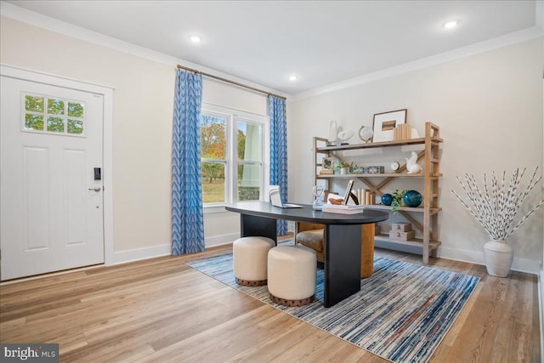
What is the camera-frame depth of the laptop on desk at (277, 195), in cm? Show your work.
Edges: (270, 185), (297, 208)
Real size parallel to the image plane ≈ 36.5 cm
Size in pixels = √((297 - 270)² + (208 - 185)²) = 35 px
Focal length ≈ 280 px
Depth = focal length · real size / size in pixels = 280 · 36.5 / 35 = 292.0 cm
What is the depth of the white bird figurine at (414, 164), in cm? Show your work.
Edges: (413, 151), (413, 173)
Real size parallel to the image plane ≈ 29.5 cm
Size in pixels = 173 - 151 = 22 px
Depth = focal length · real size / size in pixels = 280 · 29.5 / 22 = 375.5 cm
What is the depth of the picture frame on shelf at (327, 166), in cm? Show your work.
Edges: (326, 157), (326, 174)
Real size parallel to the image plane ≈ 30.0 cm
Size in pixels = 174 - 157 = 17 px
Depth = focal length · real size / size in pixels = 280 · 30.0 / 17 = 494.1 cm
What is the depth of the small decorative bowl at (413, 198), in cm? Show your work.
Edges: (402, 198), (422, 198)
Real size parallel to the image plane ≈ 26.9 cm
Size in pixels = 422 - 402 = 20 px
Depth = focal length · real size / size in pixels = 280 · 26.9 / 20 = 376.6 cm
